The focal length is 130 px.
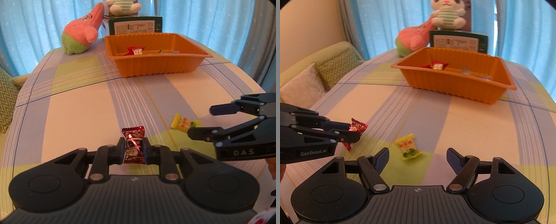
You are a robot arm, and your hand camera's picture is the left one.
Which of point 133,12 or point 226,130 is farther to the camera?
point 133,12

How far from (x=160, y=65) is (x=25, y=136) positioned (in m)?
0.341

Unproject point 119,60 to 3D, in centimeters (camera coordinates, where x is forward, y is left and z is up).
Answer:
(24.8, 3.0, 10.0)

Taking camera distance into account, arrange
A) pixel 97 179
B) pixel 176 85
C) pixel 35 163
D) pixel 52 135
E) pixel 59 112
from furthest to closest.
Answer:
pixel 176 85
pixel 59 112
pixel 52 135
pixel 35 163
pixel 97 179

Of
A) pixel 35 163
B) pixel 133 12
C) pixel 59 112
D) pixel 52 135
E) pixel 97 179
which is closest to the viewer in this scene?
pixel 97 179

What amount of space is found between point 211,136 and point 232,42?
100.7 centimetres

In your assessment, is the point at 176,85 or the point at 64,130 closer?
the point at 64,130

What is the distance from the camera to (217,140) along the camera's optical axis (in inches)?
4.76

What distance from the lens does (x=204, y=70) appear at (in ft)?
1.137

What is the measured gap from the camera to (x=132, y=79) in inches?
12.00

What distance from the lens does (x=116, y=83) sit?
295mm

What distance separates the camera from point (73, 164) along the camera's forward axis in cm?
6.8

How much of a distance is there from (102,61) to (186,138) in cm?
31.9

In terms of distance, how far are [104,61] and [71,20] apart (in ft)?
1.723

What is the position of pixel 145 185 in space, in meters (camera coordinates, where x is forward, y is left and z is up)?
(0.054, -0.005, -0.037)

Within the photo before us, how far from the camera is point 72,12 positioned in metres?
0.538

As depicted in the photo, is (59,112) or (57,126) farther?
(59,112)

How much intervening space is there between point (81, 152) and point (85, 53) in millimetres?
441

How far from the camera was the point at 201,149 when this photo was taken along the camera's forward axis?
18.0cm

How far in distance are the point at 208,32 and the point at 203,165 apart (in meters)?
0.939

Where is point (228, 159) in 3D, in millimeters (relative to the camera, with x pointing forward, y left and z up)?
(91, -89, -48)

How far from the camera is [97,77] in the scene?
31.3 centimetres

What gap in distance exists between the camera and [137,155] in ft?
0.455
